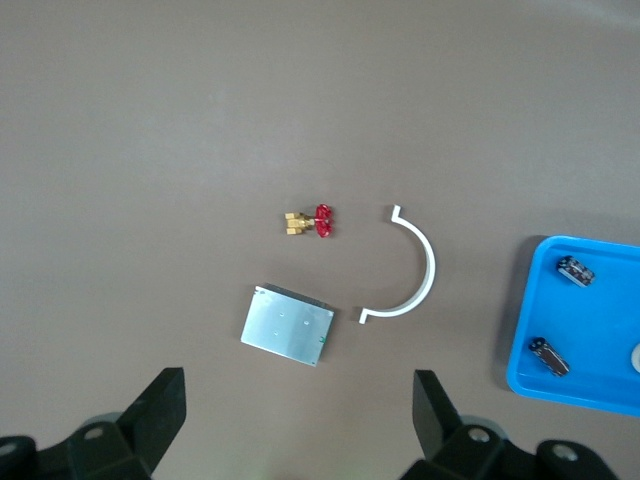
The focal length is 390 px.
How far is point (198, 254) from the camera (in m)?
0.659
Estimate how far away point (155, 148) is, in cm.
64.2
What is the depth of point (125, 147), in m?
0.646
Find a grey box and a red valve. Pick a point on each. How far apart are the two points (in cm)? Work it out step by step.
Grey box: pixel (287, 324), depth: about 62.2 cm
Red valve: pixel (323, 219), depth: about 59.4 cm
Gap in the image plane: about 17.6 cm
Depth gap = 62.2 - 59.4 = 2.8 cm
Distance = sqrt(gap in the image plane^2 + depth gap^2) = sqrt(17.6^2 + 2.8^2) = 17.8 cm
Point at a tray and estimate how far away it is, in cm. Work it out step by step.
Pixel: (590, 324)
Opposite edges: (571, 404), (597, 240)
Size in the image = sqrt((597 - 571)^2 + (404 - 240)^2) = 166 px
Real size: about 26.0 cm
Depth = focal length * real size / size in the image = 390 * 26.0 / 166 = 61.1 cm
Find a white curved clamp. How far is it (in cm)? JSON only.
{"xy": [430, 272], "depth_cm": 60.8}
